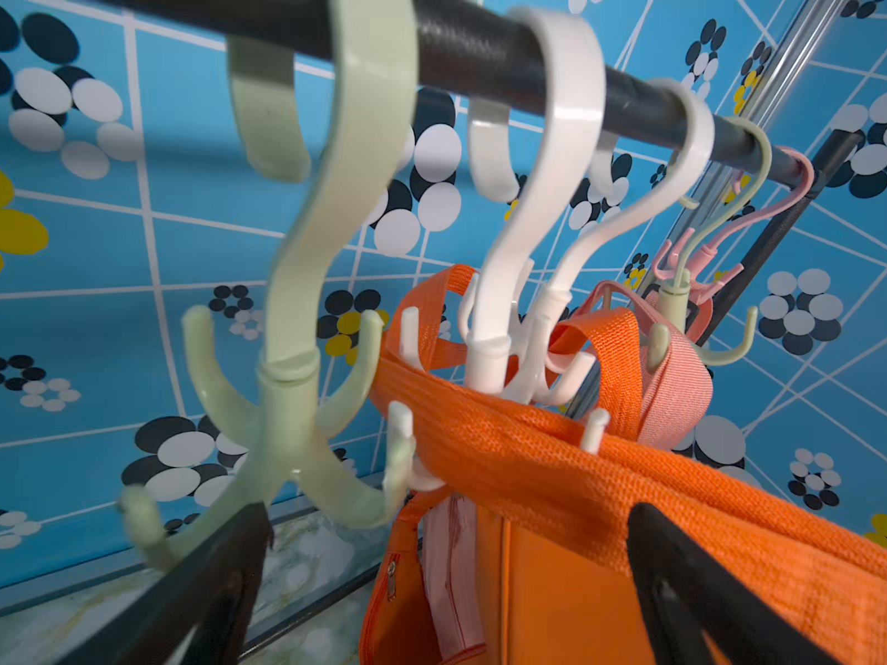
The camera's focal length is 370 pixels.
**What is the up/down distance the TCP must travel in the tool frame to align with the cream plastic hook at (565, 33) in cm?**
10.2 cm up

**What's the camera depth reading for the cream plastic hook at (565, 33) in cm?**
about 8.0 cm

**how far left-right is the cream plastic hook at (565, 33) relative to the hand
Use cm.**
2.6 cm right

